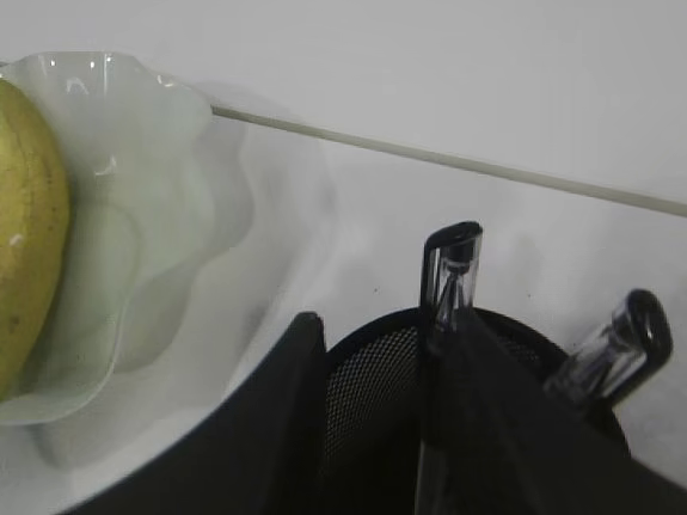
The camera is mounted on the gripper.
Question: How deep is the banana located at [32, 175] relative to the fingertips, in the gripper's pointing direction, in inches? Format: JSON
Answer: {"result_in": 7.5}

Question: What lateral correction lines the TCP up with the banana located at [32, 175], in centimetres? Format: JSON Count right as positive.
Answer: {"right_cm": -17.5}

